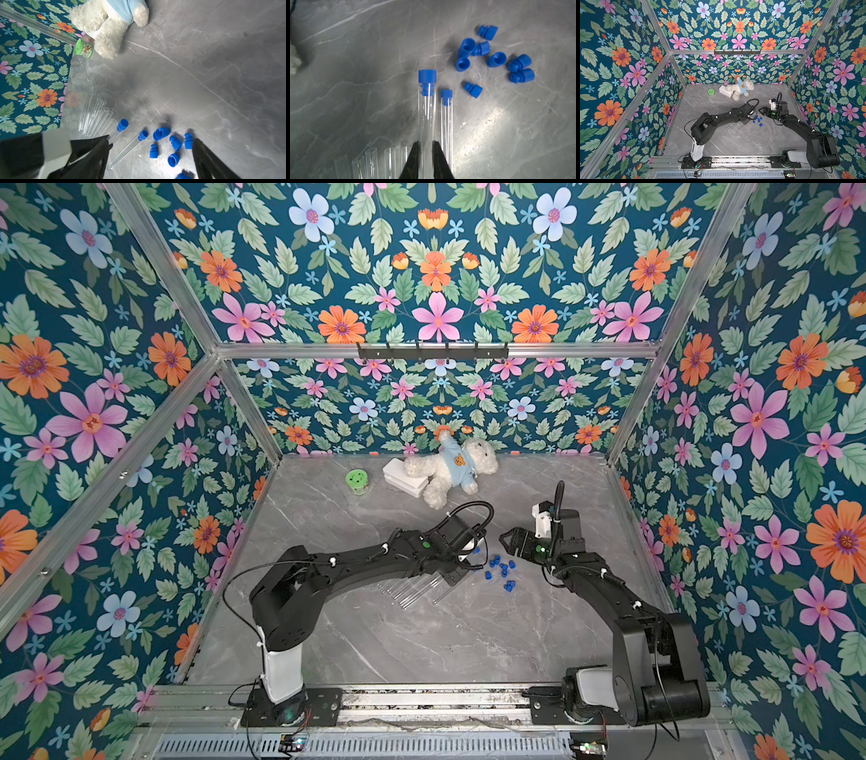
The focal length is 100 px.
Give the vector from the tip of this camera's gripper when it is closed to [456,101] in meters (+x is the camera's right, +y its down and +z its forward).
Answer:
(0.037, -0.034, 0.048)

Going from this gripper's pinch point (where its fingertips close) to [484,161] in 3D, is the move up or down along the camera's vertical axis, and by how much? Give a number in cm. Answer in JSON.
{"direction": "down", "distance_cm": 4.2}

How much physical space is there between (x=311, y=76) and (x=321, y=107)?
51 mm

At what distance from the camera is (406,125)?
14.9 cm

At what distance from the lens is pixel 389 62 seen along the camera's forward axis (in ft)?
0.508

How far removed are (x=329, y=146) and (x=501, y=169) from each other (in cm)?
26.1

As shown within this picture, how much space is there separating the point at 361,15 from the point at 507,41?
0.224 metres

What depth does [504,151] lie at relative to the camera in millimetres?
134

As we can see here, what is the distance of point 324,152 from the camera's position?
0.163 metres

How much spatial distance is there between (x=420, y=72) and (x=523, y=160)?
0.171 metres

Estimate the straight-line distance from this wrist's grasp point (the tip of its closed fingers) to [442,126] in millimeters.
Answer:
52

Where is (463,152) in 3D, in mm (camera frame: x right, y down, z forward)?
(47, 82, 140)

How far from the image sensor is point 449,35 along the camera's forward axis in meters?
0.146

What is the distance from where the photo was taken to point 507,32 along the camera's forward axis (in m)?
0.137

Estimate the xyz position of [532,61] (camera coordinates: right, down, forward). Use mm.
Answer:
(138, -35, 133)

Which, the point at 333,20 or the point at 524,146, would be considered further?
the point at 333,20

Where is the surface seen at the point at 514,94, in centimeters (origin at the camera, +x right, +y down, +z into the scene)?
(11.5, 0.6, 13.5)

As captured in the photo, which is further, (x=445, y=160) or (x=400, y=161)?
(x=400, y=161)

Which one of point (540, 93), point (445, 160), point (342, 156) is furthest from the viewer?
point (342, 156)

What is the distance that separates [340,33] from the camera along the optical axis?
0.166 metres

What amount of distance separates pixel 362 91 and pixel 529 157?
0.252 m

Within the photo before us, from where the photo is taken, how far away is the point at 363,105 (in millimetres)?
158

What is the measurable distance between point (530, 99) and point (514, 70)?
0.043 m

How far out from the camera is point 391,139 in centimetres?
15.1

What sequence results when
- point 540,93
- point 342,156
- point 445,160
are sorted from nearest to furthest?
point 445,160 < point 540,93 < point 342,156

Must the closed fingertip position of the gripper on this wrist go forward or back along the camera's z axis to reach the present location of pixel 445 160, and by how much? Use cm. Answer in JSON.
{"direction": "back", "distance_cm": 2.5}

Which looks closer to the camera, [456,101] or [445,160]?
[445,160]
